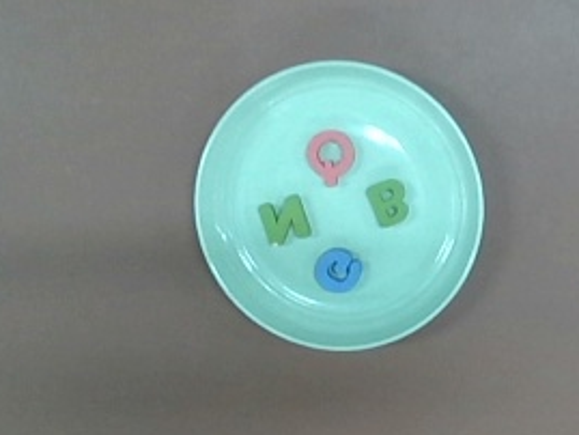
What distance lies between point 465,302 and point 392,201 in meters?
0.091

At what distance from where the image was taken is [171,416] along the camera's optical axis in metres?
0.645

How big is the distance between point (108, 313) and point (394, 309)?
0.700 ft

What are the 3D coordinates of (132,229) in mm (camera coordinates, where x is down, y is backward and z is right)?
(10, -633, -111)

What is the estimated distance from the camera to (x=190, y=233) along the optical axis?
62.5 centimetres

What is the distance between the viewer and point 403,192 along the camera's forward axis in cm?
58.6

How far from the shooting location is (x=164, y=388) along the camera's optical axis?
0.643 m

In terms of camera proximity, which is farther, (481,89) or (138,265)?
(138,265)

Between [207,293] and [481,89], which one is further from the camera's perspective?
[207,293]

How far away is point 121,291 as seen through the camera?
25.21 inches

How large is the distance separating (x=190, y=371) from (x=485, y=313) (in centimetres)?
22.5

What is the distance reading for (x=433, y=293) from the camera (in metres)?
0.580

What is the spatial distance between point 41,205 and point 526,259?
351 millimetres

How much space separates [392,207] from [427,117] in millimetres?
67

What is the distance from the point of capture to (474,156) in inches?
21.87

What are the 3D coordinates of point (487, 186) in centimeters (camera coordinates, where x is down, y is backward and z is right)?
(-2.2, -58.2, 14.0)

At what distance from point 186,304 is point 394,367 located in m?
0.160

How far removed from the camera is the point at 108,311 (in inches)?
25.34

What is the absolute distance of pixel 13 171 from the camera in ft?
2.115

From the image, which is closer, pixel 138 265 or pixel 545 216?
pixel 545 216

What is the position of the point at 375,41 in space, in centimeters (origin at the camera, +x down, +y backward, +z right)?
(-11.9, -58.6, 6.1)
